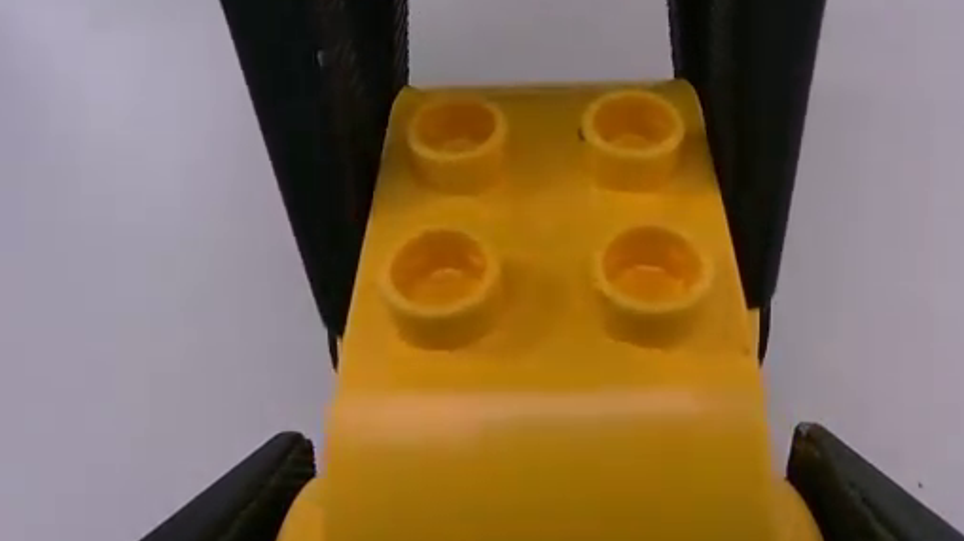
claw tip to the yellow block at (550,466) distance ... 44 mm
